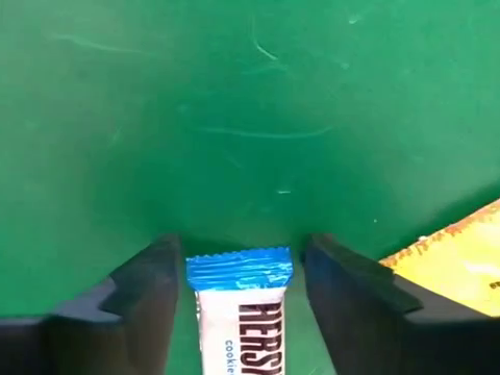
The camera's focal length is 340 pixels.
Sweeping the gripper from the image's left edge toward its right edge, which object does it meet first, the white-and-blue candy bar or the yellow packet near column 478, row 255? the white-and-blue candy bar
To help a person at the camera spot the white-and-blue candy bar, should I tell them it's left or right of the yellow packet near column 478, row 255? left
